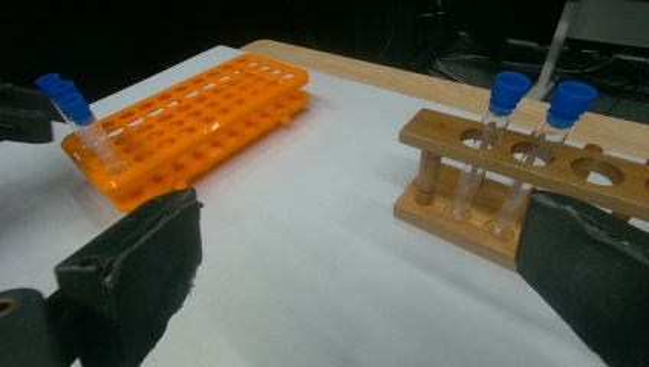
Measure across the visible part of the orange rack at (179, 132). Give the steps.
Physical size ≈ 23.7 cm
Edge pixels: (90, 178), (307, 76)
Size in the image = √((307 − 90)² + (178 − 76)²) = 240 px
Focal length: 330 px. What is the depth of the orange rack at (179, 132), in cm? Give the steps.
Depth = focal length × physical size / size in the image = 330 × 23.7 / 240 = 32.6 cm
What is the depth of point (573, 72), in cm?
158.5
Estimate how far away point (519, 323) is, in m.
0.20
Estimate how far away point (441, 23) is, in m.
1.79
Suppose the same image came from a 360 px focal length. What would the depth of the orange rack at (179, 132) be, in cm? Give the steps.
Depth = focal length × physical size / size in the image = 360 × 23.7 / 240 = 35.5 cm
